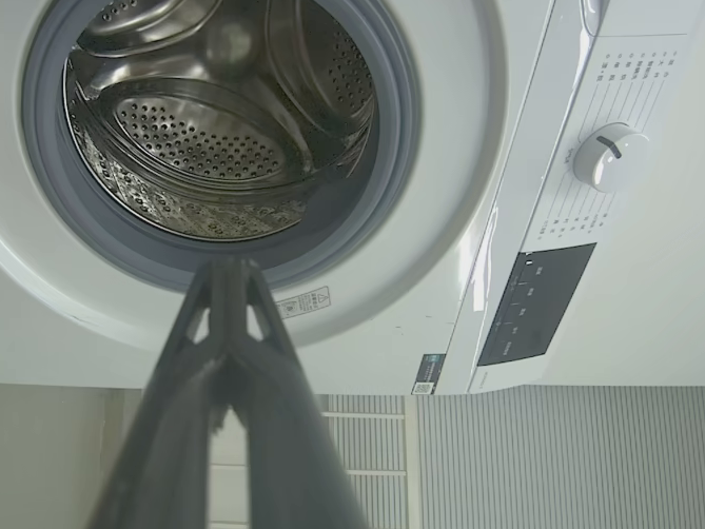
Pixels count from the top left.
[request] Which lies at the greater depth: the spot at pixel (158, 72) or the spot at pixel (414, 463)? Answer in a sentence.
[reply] It's the spot at pixel (414, 463).
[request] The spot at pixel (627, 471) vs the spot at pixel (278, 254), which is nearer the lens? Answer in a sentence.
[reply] It looks like the spot at pixel (278, 254) is nearer.
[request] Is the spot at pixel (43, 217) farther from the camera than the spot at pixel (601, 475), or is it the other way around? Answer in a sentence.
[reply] It's the spot at pixel (601, 475).
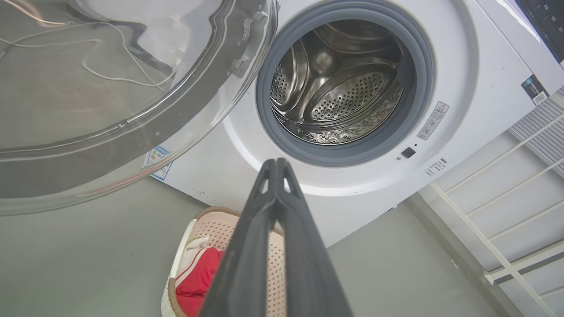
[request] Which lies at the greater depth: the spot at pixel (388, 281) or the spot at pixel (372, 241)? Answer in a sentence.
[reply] It's the spot at pixel (372, 241).
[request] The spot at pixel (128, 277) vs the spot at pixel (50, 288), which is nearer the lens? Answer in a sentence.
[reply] It looks like the spot at pixel (50, 288) is nearer.
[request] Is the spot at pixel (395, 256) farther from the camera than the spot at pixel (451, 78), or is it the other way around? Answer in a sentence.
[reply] It's the spot at pixel (395, 256).
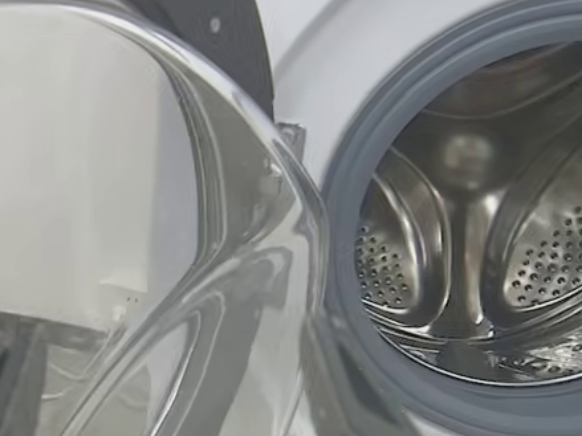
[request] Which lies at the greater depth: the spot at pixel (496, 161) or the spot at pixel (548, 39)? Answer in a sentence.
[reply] It's the spot at pixel (496, 161).
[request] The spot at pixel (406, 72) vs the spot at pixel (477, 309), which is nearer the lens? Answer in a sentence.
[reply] It looks like the spot at pixel (406, 72) is nearer.
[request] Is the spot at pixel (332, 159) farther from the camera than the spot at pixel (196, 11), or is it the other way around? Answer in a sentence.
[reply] It's the spot at pixel (332, 159).
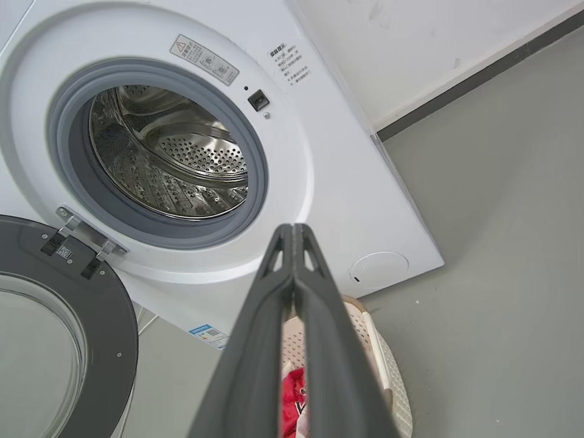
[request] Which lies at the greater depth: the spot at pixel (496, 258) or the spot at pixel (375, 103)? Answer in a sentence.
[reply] It's the spot at pixel (375, 103).
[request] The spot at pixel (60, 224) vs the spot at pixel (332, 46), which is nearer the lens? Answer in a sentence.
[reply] It looks like the spot at pixel (60, 224) is nearer.
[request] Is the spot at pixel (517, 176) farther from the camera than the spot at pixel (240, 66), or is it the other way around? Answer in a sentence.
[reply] It's the spot at pixel (517, 176).
